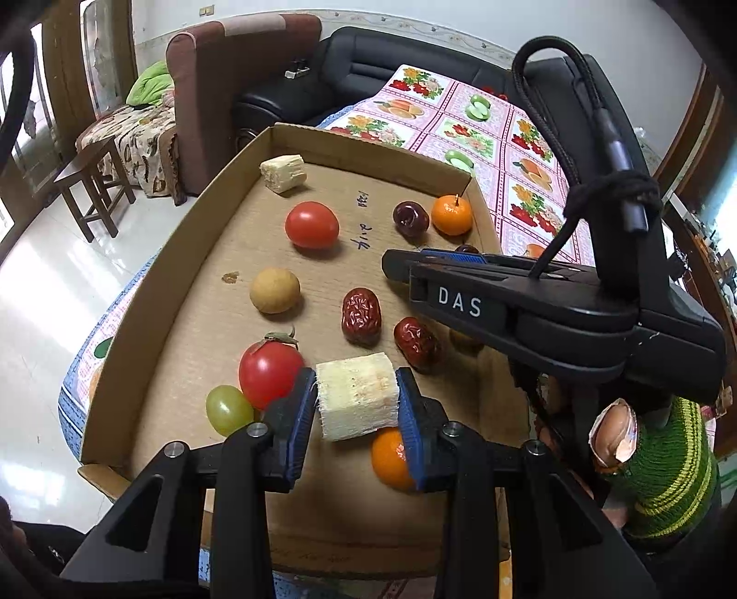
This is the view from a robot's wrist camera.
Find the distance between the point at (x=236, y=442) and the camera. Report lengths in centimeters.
6.7 centimeters
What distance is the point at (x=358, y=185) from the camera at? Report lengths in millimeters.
247 millimeters
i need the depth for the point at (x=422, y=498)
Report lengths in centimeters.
12.0 centimeters
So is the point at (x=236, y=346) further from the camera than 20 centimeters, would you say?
nope
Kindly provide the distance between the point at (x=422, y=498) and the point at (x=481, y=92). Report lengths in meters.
0.645 meters
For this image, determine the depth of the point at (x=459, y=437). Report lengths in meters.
0.070 meters
